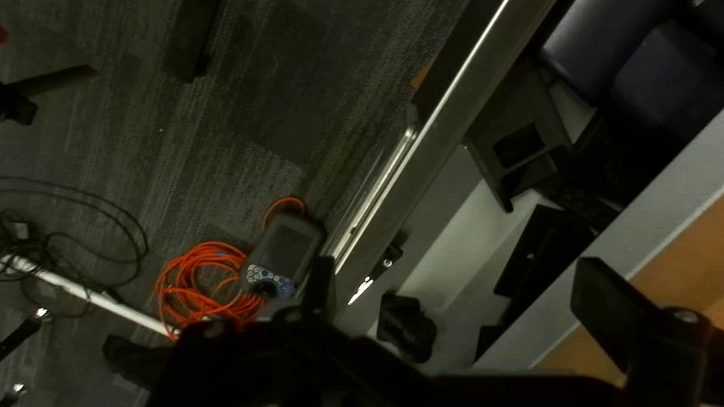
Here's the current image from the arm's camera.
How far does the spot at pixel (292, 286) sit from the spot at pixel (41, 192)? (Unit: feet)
2.6 ft
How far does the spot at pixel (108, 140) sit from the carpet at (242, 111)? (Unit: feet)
1.3 ft
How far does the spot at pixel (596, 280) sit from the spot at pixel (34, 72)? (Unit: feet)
4.7 ft
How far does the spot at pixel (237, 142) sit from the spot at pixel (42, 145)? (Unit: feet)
1.8 ft
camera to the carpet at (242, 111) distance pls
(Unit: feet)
3.8 ft
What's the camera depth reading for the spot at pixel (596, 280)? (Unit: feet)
0.5 ft
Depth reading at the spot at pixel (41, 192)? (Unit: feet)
4.4 ft
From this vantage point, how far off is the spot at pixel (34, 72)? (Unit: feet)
3.8 ft
